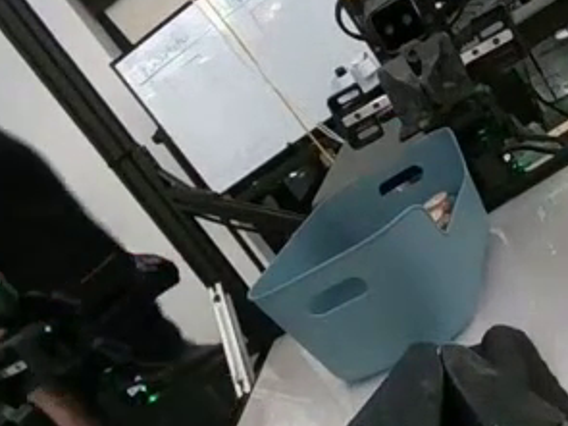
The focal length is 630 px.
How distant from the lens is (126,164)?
0.786 m

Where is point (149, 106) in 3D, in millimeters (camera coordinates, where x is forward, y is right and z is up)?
(3650, -713, 573)

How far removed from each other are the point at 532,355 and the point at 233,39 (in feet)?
10.849

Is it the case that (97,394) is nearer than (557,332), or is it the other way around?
(557,332)

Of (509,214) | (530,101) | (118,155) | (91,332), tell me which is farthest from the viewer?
(530,101)

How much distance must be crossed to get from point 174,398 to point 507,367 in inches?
25.51

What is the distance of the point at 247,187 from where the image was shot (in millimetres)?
3776

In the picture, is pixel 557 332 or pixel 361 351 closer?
pixel 557 332

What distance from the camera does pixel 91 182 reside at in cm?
334.5

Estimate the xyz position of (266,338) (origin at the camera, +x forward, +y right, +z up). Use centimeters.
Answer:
(83.0, -2.0, -16.5)

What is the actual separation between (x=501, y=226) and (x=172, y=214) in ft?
1.298

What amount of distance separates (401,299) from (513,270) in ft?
0.425

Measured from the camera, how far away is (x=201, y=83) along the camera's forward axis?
3577mm

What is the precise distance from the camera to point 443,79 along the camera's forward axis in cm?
53.3

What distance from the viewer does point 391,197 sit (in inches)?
28.80

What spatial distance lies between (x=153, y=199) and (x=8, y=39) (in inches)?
8.94

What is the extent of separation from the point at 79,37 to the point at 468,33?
3525 mm

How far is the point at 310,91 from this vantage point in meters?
3.493

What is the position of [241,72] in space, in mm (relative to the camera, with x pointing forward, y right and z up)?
(3530, -207, 754)

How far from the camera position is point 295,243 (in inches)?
26.30

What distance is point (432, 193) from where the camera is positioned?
0.713 m

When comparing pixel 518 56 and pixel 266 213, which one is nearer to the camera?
pixel 518 56

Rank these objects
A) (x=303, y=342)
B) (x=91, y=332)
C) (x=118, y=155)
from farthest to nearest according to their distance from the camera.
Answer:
(x=91, y=332) → (x=118, y=155) → (x=303, y=342)
